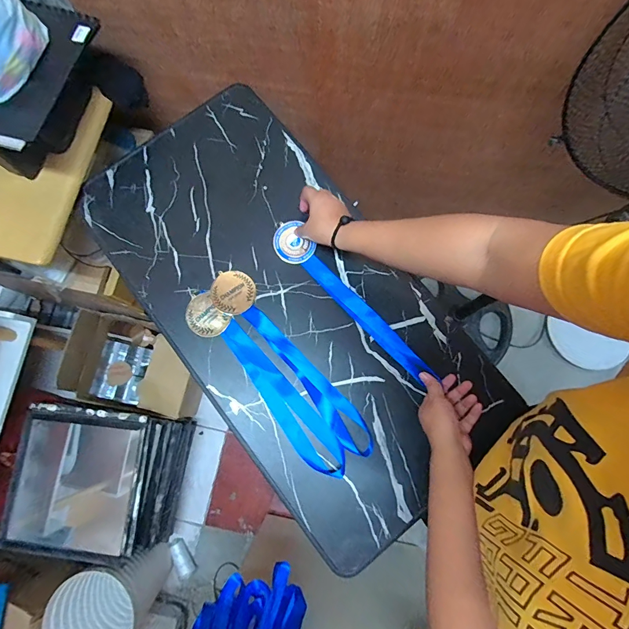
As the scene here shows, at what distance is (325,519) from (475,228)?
0.466 m

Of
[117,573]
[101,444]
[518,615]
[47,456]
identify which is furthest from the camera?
[101,444]

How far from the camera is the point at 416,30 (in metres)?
0.574

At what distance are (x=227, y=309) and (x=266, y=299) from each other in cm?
6.8

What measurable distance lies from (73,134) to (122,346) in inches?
28.66

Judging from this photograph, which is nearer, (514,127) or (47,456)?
(514,127)

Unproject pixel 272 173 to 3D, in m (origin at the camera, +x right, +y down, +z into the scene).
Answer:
(-0.077, -0.259, 0.678)

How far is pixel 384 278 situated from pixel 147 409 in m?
0.844

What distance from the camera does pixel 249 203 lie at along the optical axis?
66.4 centimetres

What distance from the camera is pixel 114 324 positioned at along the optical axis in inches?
48.01

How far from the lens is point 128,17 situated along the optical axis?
63.1 cm

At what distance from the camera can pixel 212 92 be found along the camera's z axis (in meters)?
0.750

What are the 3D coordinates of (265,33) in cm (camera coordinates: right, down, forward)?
(-8.1, -46.7, 61.3)

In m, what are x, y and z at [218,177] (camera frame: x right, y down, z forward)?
(-0.175, -0.250, 0.673)

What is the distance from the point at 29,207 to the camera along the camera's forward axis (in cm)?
64.3

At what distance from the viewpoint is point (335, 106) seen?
743 millimetres

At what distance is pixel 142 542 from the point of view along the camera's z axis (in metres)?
1.015

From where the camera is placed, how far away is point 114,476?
1373mm

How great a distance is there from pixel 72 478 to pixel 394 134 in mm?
1489

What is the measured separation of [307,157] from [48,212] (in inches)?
18.30

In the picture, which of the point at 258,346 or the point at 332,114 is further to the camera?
the point at 332,114

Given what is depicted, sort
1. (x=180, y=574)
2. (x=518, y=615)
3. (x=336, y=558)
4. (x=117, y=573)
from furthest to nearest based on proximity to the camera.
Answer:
1. (x=180, y=574)
2. (x=117, y=573)
3. (x=336, y=558)
4. (x=518, y=615)
